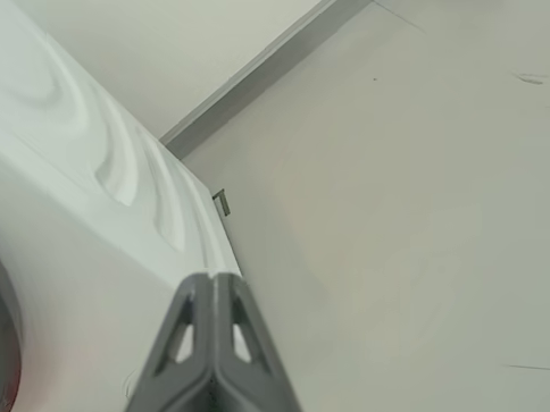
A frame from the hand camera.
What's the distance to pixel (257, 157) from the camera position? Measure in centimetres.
approx. 103.4 centimetres

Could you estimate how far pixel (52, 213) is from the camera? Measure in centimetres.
approx. 48.6 centimetres

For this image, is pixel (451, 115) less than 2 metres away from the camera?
yes

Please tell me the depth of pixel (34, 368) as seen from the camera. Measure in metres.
approx. 0.558 metres

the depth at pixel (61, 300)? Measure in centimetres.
approx. 52.9 centimetres

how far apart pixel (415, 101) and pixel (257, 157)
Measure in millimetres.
approx. 293 millimetres

